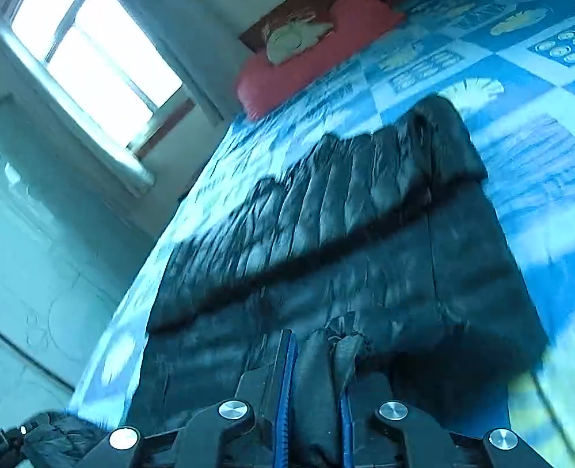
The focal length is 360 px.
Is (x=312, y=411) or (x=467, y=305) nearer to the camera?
(x=312, y=411)

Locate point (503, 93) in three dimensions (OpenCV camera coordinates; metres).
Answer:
(0.285, -0.196, 0.389)

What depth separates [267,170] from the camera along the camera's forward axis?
2.720ft

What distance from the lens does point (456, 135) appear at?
0.342m

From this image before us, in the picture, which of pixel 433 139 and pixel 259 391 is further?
pixel 433 139

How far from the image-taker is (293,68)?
1.406 meters

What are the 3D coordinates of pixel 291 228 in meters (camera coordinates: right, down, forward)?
(0.005, -0.007, 0.452)

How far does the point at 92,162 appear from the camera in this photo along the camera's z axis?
235.3 centimetres

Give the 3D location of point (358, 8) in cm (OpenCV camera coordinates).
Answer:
(28.5, -98.4, 130.7)

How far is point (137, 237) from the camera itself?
2.753 metres

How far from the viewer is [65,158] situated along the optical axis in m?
2.347

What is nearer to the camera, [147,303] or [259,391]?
[259,391]

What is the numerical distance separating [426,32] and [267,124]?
0.668 m

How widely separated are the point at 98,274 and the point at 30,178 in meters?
0.919

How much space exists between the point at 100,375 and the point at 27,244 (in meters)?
1.890

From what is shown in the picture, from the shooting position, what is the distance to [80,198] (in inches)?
96.48

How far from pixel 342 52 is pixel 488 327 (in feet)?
4.418

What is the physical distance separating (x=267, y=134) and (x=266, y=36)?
0.756 metres

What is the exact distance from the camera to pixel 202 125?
83.74 inches

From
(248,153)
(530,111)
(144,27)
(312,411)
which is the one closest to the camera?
(312,411)

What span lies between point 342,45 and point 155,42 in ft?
3.602

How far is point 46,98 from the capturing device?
6.594 ft

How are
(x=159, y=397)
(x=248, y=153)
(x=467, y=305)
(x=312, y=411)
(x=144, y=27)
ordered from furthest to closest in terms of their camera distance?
(x=144, y=27) → (x=248, y=153) → (x=159, y=397) → (x=467, y=305) → (x=312, y=411)
